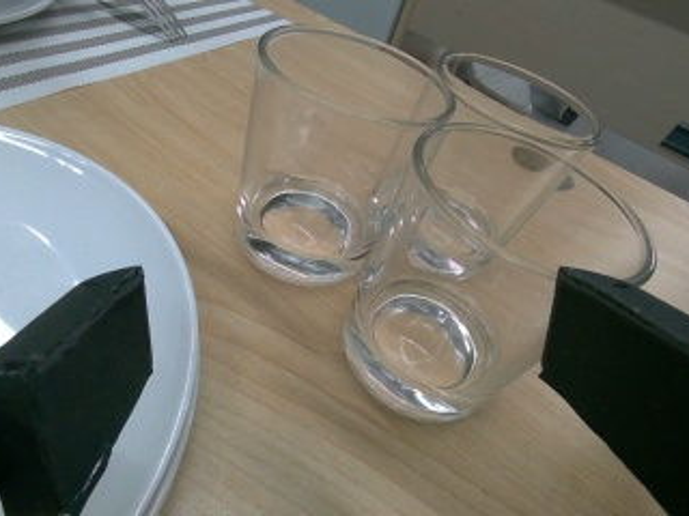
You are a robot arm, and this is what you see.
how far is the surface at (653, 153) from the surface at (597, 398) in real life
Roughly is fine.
~147cm

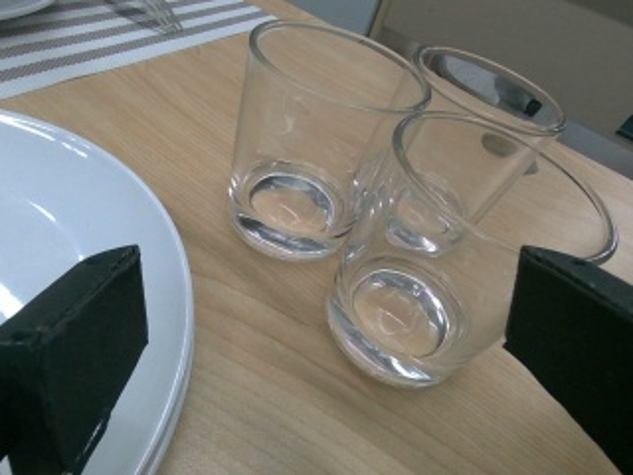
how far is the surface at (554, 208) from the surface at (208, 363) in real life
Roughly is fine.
~14cm

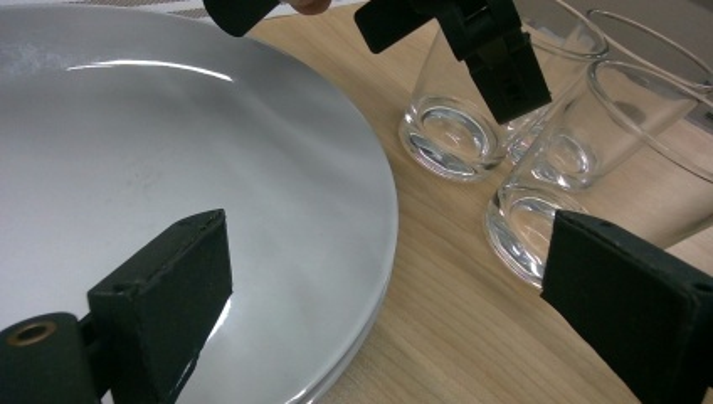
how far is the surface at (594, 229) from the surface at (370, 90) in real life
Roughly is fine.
~19cm

